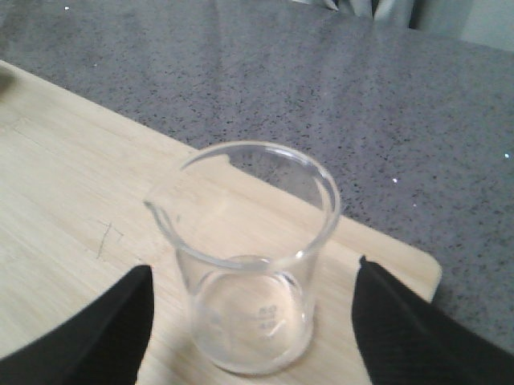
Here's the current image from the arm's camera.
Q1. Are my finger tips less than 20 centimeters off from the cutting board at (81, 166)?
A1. Yes

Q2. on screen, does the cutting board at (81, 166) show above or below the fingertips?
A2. Above

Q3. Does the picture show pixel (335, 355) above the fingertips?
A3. No

